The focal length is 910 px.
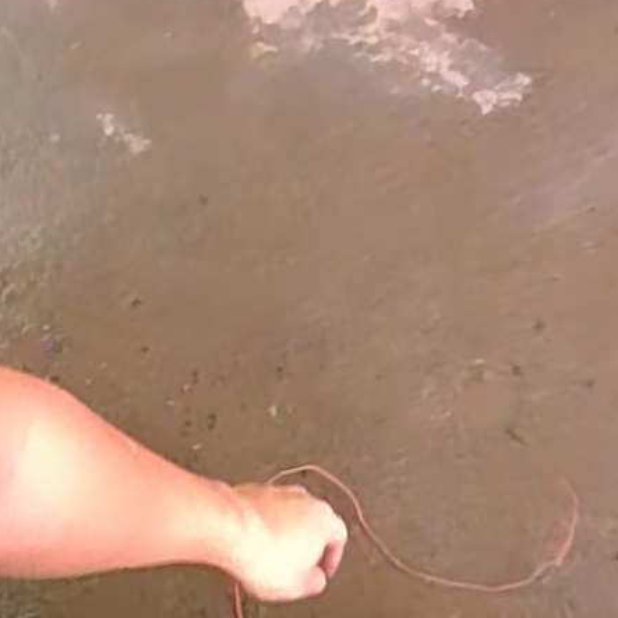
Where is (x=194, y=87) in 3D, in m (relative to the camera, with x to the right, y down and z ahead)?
(-0.139, -0.271, 1.095)

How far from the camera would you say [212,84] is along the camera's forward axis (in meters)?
1.10

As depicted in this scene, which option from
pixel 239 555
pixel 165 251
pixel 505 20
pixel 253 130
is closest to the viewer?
pixel 239 555

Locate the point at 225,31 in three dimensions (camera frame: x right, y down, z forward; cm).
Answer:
(-10.7, -35.7, 114.8)

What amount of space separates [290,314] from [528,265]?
27.0cm

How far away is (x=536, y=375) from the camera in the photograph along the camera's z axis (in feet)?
3.04

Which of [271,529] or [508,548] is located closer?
[271,529]

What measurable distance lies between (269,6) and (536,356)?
0.58m

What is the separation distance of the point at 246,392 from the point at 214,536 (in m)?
0.33

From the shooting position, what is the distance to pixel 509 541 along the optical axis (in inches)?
32.97

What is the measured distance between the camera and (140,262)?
0.95m

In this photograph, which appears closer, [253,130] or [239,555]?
[239,555]

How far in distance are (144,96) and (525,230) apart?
0.48 meters

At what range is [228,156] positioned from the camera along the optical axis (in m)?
1.04

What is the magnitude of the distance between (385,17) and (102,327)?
57.5 centimetres

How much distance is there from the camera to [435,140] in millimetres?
1088

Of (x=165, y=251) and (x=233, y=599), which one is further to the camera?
(x=165, y=251)

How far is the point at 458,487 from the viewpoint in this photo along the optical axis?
2.834ft

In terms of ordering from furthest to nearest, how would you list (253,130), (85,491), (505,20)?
(505,20) → (253,130) → (85,491)

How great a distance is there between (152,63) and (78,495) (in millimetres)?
784

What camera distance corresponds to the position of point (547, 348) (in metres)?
0.95

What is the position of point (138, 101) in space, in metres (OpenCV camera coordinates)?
(-0.205, -0.252, 1.086)

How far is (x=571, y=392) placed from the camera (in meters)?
0.92
